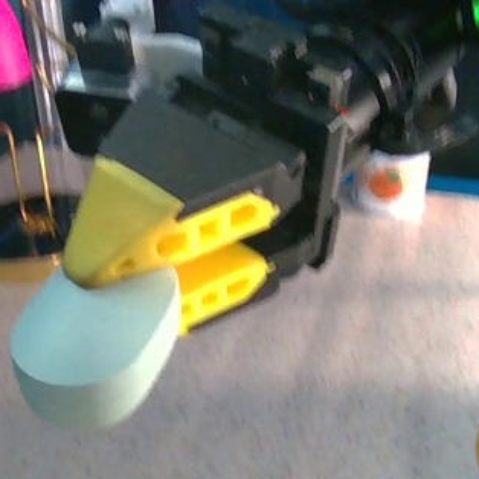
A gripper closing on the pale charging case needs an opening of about 4.4cm.
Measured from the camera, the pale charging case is 15.4cm away.
